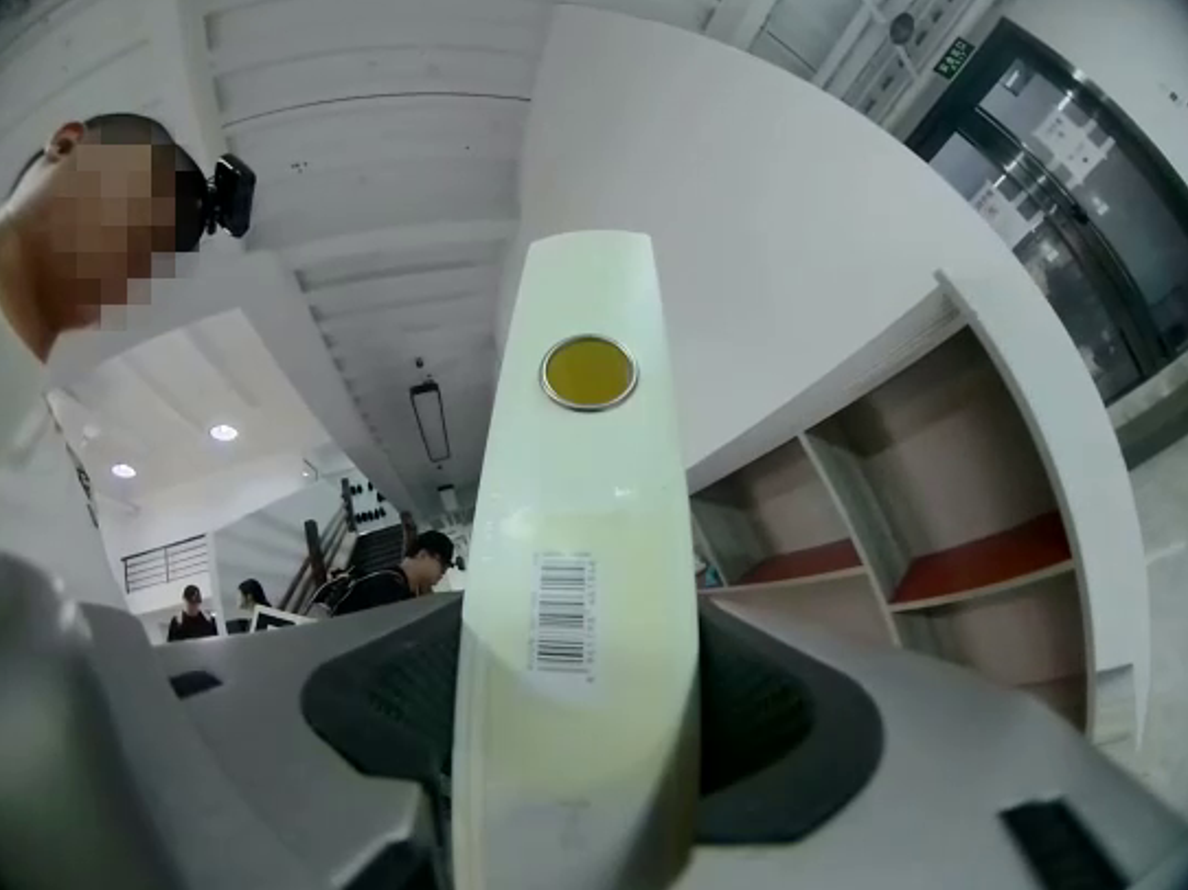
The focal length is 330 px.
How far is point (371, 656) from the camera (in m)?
0.048
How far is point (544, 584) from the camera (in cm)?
8.0
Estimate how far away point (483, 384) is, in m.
2.896
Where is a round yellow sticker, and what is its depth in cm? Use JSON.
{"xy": [588, 371], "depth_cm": 10.3}
